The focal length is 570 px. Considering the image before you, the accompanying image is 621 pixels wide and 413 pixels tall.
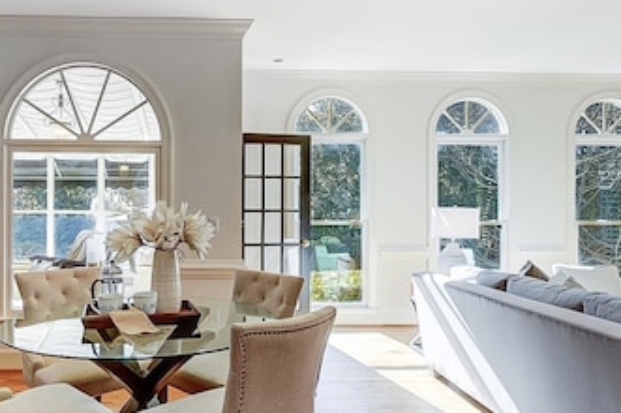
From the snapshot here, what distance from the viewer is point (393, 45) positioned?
525 cm

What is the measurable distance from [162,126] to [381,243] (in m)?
2.92

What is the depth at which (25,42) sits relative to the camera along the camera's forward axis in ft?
13.3

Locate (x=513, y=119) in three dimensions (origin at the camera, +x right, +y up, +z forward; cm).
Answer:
(209, 92, 656)

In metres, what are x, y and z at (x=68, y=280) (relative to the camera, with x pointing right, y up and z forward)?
(-1.31, -0.40, 2.92)

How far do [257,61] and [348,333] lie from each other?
110 inches

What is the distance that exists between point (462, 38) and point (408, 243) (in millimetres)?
2170

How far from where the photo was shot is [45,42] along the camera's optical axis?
4.09 meters

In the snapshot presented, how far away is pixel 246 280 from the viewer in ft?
10.2

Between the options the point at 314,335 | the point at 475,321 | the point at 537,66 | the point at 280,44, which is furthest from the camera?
the point at 537,66

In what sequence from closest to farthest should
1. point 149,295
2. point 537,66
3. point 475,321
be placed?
point 149,295, point 475,321, point 537,66

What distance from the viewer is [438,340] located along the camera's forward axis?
4.14 meters

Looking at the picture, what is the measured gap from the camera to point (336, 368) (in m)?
4.42

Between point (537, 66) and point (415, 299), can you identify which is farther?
point (537, 66)

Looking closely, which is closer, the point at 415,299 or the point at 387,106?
the point at 415,299

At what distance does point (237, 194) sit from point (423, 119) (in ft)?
9.20

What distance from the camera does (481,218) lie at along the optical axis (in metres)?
6.57

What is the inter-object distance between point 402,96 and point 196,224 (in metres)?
4.29

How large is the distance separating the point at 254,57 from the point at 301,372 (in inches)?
163

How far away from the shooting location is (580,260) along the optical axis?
6741 millimetres

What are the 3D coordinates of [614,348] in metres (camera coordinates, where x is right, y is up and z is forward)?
(1.12, -0.54, 2.35)

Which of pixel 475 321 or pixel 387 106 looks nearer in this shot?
pixel 475 321

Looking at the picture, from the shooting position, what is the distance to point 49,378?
7.89 ft
